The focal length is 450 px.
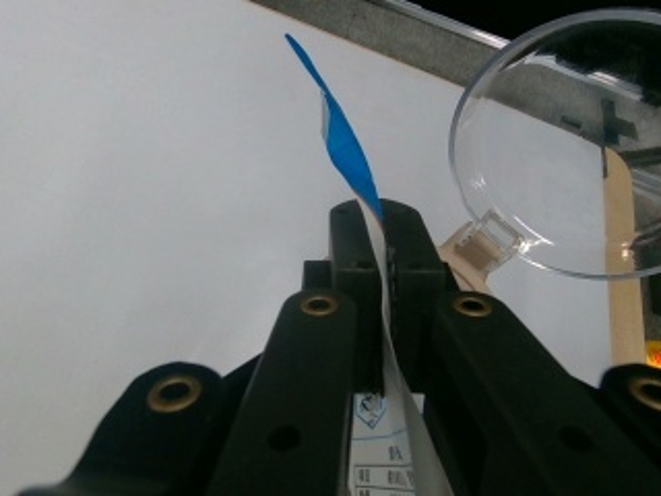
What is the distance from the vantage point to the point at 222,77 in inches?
11.71

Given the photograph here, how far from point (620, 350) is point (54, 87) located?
1.258ft

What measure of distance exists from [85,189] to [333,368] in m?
0.23

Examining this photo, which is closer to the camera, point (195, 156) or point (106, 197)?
point (106, 197)

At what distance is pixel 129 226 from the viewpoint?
0.24m

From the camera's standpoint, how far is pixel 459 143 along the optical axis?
0.452 feet

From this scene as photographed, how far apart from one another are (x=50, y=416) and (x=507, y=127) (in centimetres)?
34.1

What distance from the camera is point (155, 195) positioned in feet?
0.83

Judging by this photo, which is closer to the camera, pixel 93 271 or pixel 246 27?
pixel 93 271

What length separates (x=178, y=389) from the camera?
0.209 ft

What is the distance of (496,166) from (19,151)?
30.0cm

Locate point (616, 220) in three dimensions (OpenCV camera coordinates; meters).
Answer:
(0.214, -0.021, 0.329)

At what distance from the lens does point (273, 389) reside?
0.06 meters

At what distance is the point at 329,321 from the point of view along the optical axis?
0.08m

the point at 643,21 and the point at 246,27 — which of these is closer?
the point at 643,21

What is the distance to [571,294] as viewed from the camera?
0.949ft

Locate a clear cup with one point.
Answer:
(610,141)

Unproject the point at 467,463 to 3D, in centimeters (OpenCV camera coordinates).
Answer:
(2.0, 3.2, 6.5)
